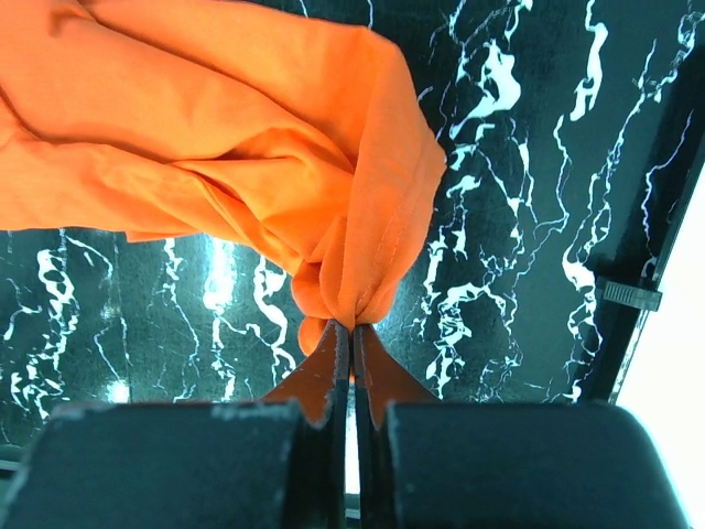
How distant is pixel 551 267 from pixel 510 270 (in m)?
0.028

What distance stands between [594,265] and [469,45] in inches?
6.58

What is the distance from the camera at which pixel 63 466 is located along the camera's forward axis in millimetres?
31

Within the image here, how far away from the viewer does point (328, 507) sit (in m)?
0.065

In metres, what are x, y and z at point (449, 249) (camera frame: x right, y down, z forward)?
(0.064, -0.014, 0.299)

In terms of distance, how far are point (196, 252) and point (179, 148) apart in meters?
0.081

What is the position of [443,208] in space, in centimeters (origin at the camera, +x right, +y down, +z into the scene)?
(5.8, -4.1, 29.0)

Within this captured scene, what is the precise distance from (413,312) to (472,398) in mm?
89

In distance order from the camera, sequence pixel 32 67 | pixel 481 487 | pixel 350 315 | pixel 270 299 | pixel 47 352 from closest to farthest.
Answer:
1. pixel 481 487
2. pixel 350 315
3. pixel 32 67
4. pixel 270 299
5. pixel 47 352

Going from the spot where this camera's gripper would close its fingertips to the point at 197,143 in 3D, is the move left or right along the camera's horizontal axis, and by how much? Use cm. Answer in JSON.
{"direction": "left", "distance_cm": 9.5}

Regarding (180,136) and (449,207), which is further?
(449,207)

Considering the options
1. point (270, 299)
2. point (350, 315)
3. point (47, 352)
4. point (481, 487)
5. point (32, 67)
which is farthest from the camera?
point (47, 352)

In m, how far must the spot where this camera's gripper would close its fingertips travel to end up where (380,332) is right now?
0.180

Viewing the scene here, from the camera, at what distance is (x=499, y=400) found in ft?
1.168

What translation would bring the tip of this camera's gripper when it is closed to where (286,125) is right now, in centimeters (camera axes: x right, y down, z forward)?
(-3.9, -10.4, 10.4)

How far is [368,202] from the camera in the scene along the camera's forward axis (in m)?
0.169

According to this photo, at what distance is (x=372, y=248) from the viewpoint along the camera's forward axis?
0.159 meters

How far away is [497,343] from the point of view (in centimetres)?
32.3

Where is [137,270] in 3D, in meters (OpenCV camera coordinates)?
(-0.166, 0.001, 0.323)

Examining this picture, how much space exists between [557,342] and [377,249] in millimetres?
222

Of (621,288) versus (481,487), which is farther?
(621,288)

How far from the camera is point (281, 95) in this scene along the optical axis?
0.257 m

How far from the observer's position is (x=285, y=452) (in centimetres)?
3.5

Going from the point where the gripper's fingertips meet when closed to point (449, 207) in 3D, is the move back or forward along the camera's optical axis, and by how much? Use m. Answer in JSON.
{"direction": "forward", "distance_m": 0.140}

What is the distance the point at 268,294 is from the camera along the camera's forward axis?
32.2 centimetres

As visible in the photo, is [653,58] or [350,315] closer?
[350,315]

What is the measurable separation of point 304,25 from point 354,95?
1.81 inches
